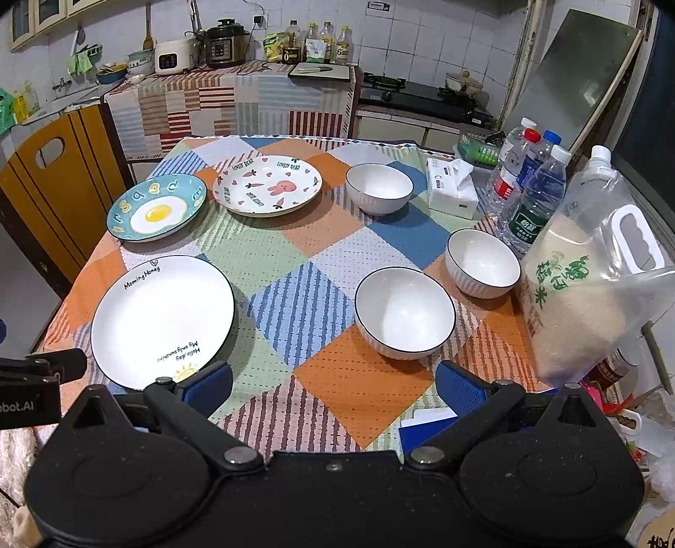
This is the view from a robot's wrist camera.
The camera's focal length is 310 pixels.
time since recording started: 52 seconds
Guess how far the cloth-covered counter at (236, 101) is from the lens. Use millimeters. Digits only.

1309

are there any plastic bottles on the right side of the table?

yes, there are a few plastic bottles there.

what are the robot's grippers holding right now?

nothing

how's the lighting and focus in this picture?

bright and mostly sharp

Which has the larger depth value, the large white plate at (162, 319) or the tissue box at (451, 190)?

tissue box

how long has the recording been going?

it's been going for 52 seconds.

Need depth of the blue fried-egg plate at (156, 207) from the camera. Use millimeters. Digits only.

524

